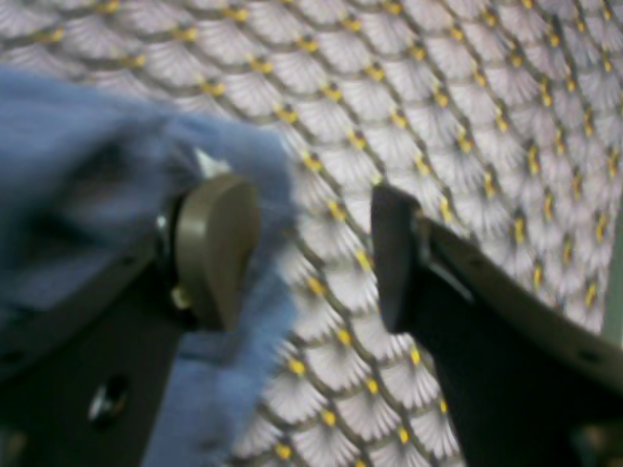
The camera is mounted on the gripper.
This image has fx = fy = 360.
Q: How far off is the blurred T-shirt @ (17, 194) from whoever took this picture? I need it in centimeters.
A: 12.6
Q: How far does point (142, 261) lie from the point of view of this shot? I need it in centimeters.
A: 7.9
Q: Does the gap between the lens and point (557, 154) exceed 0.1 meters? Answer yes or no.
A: yes
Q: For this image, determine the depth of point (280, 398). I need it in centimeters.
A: 16.8
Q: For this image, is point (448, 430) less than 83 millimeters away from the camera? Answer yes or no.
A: no
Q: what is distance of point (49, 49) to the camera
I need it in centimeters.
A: 15.9
